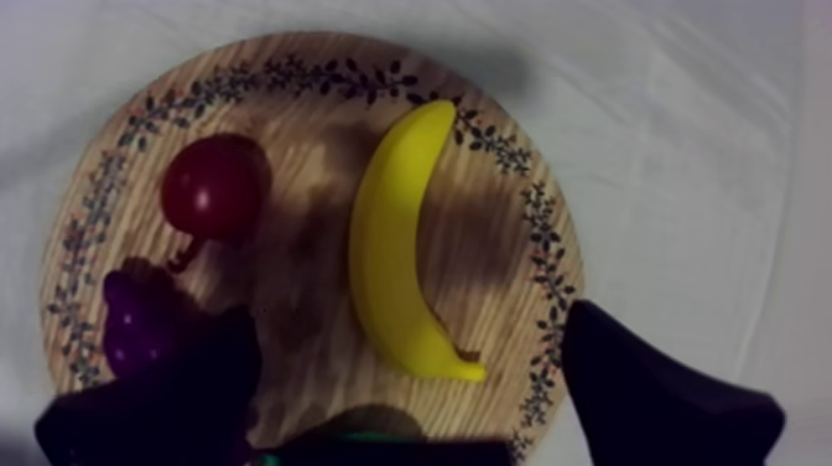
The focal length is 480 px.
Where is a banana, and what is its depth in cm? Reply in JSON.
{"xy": [403, 329], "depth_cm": 22.2}
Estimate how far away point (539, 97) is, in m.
0.261
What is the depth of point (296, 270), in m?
0.234
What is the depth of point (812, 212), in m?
0.327
